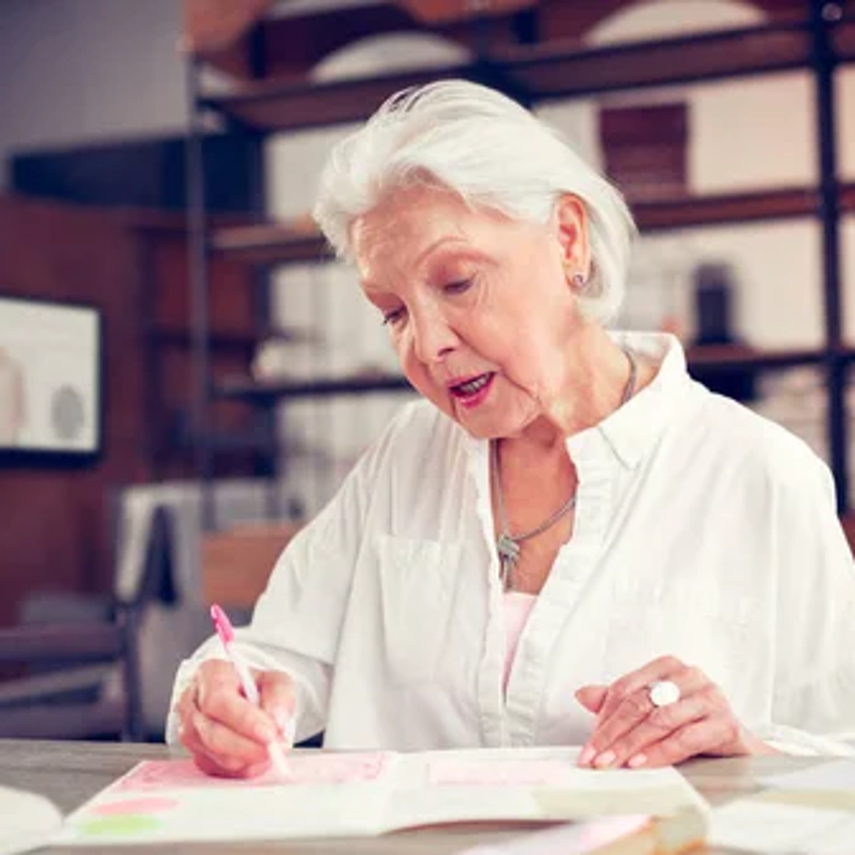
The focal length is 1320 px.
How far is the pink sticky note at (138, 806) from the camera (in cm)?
93.9
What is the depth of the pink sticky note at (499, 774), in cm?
99.1
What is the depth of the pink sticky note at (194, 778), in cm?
104.7
